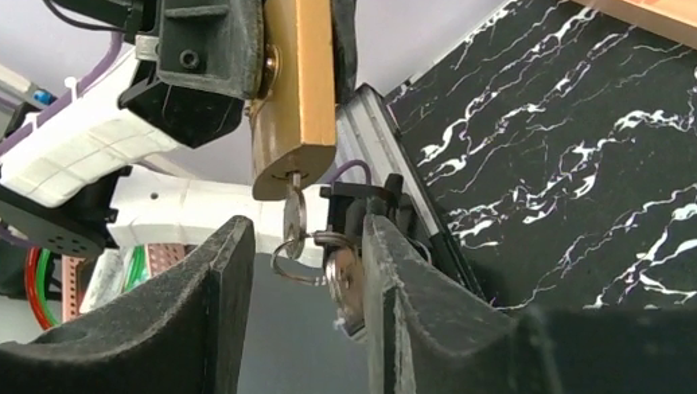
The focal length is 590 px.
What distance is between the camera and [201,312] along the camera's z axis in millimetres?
94

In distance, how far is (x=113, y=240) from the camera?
527 mm

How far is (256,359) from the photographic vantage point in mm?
733

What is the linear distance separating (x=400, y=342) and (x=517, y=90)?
60.9 centimetres

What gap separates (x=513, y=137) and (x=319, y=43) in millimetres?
521

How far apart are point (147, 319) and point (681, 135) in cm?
53.8

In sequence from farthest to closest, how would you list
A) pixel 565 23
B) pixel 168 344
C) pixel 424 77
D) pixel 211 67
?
pixel 424 77 > pixel 565 23 > pixel 211 67 > pixel 168 344

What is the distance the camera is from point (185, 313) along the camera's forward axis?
8.5 cm

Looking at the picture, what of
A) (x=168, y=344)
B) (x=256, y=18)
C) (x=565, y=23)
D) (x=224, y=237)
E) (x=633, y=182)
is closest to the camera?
(x=168, y=344)

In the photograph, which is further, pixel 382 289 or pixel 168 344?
pixel 382 289

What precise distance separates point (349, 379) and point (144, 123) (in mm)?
379

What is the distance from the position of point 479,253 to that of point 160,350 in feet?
1.77

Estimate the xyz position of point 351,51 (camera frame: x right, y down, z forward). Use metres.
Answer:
(0.001, -0.038, 0.150)

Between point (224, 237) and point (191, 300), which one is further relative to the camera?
point (224, 237)

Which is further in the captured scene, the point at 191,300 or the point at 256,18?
the point at 256,18

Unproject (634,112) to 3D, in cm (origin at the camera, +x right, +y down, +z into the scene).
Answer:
(26.8, -8.0, 54.6)

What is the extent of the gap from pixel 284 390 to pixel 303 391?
31 millimetres

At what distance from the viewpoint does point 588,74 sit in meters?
0.60

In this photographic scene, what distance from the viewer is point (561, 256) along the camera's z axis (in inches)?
21.00

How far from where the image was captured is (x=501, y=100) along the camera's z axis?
65.7cm

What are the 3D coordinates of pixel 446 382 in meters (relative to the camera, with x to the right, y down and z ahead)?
(0.008, 0.016, 0.052)

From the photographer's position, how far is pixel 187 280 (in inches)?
3.84

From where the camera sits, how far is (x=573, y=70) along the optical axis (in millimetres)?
610
